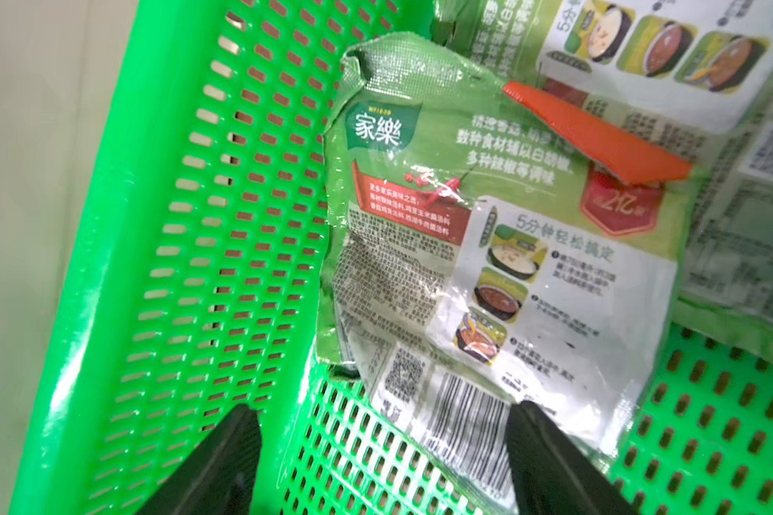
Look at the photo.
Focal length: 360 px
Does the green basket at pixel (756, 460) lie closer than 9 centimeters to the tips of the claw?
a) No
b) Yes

a

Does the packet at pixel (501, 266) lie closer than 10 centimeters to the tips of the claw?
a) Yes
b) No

a

